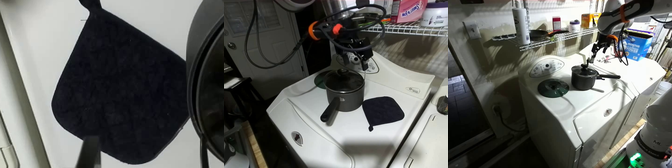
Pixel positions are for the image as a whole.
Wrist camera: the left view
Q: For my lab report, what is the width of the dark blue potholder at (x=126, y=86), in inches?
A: around 6.3in
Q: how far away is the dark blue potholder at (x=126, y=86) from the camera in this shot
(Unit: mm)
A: around 395mm
